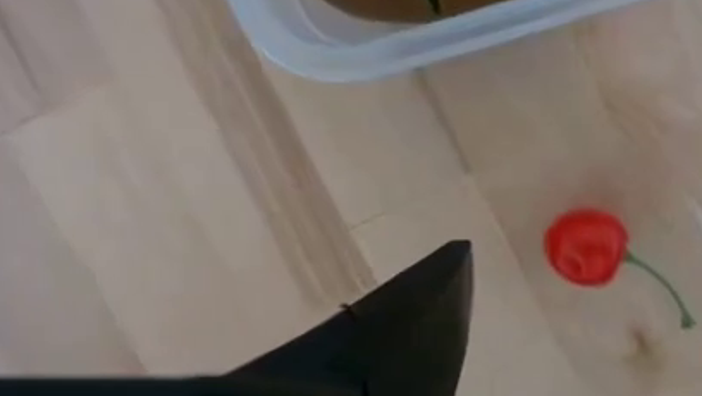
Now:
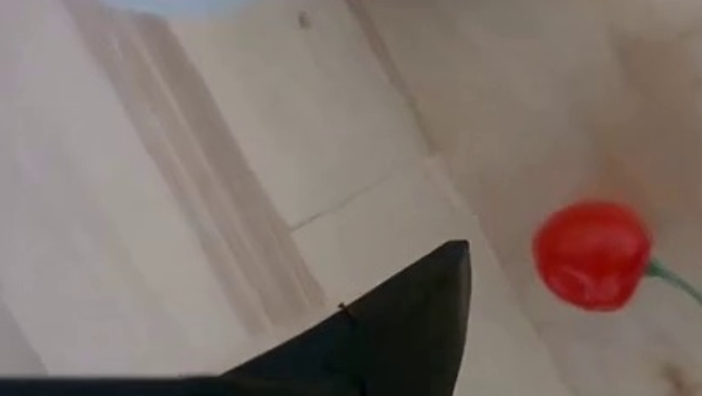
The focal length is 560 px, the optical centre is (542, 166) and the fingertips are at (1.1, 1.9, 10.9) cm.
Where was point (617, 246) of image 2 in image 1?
[604, 239]
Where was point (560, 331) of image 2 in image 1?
[558, 301]
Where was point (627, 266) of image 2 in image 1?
[611, 253]
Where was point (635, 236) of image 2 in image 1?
[618, 232]
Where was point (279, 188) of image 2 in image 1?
[344, 196]
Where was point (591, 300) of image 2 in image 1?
[583, 278]
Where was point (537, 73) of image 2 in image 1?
[550, 120]
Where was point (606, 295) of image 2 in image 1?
[594, 274]
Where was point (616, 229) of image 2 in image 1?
[604, 227]
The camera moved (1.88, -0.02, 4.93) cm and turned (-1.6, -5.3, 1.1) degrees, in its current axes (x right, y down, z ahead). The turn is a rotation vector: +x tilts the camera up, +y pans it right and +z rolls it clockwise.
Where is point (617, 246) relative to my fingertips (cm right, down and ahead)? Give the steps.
Match in image 1: (604, 239)
Lens distortion: small
Without the rotation = (604, 239) rotated by (1.6, 5.3, -1.1) degrees = (658, 222)
Disparity in x = 658 - 617 = 41 px
Pixels from centre = 658 - 542 = 116 px
Depth = (focal length × move right - pixels from centre × move ahead) / disparity = (560 × 1.88 - 116 × 4.93) / 41 = (1052.8 - 571.88) / 41 = 480.92 / 41 = 11.7 cm
Right of the camera = (x - centre x) × depth / focal length = (617 - 542) × 11.7 / 560 = 1.6 cm
Down from the camera = (y - centre y) × depth / focal length = (246 - 166) × 11.7 / 560 = 1.7 cm
Offset = (right, down, depth) - fingertips = (1.6, 1.7, 11.7) - (1.1, 1.9, 10.9) = (0.5, -0.2, 0.8) cm
Between the fingers? maybe
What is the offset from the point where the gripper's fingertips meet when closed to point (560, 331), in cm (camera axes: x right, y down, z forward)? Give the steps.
Match in image 1: (558, 301)
Lens distortion: small
Without the rotation = (558, 301) rotated by (1.6, 5.3, -1.1) degrees = (612, 285)
Disparity in x = 612 - 560 = 52 px
Pixels from centre = 612 - 542 = 70 px
Depth = (focal length × move right - pixels from centre × move ahead) / disparity = (560 × 1.88 - 70 × 4.93) / 52 = (1052.8 - 345.1) / 52 = 707.7 / 52 = 13.6 cm
Right of the camera = (x - centre x) × depth / focal length = (560 - 542) × 13.6 / 560 = 0.4 cm
Down from the camera = (y - centre y) × depth / focal length = (331 - 166) × 13.6 / 560 = 4.0 cm
Offset = (right, down, depth) - fingertips = (0.4, 4.0, 13.6) - (1.1, 1.9, 10.9) = (-0.7, 2.1, 2.7) cm
Between the fingers? no
